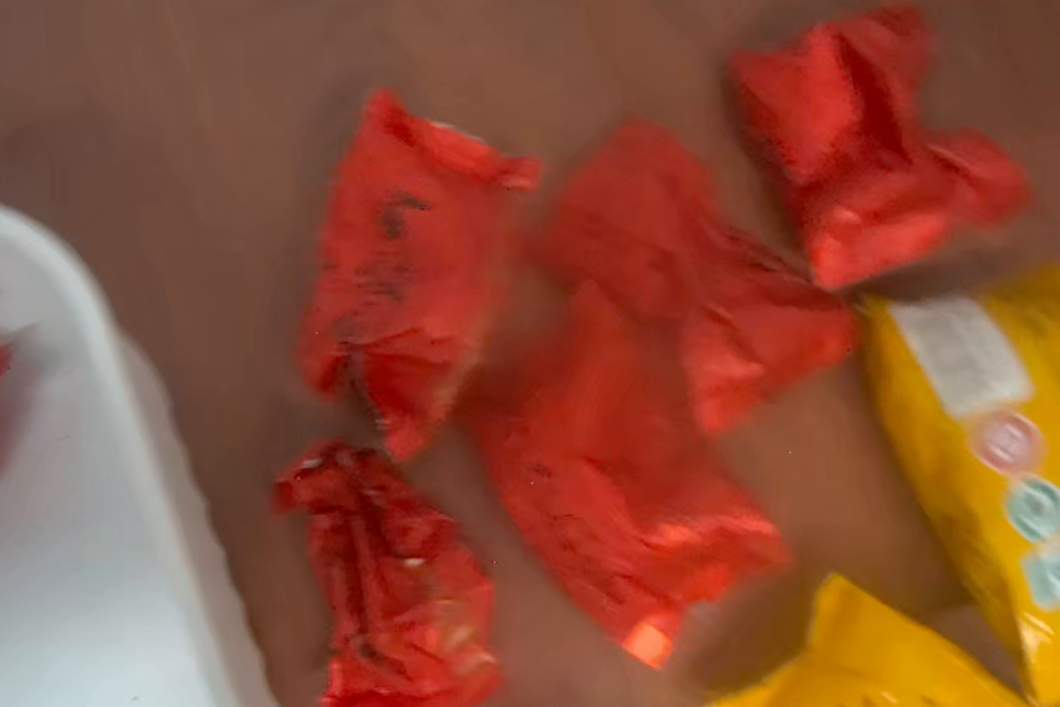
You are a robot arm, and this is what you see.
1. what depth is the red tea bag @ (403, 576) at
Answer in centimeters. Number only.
23.0
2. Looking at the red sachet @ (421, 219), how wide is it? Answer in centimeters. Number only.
5.4
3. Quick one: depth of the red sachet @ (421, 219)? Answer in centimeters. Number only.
23.1
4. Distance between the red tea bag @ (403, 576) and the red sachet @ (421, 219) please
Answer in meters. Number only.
0.093
